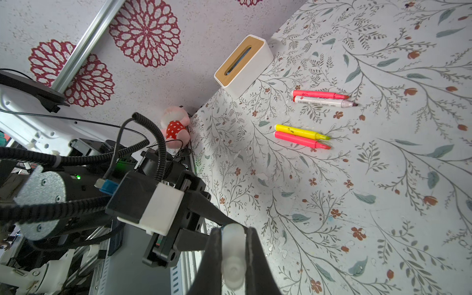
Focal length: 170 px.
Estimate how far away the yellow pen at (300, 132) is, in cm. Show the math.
Real size ≈ 11.5 cm
Edges: (275, 126), (329, 139)
Size in the image = √((329 - 275)² + (139 - 126)²) = 56 px
Depth = focal length × real size / size in the image = 170 × 11.5 / 56 = 34.9 cm
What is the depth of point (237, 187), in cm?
40.1
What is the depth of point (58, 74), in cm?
52.6
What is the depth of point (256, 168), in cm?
39.1
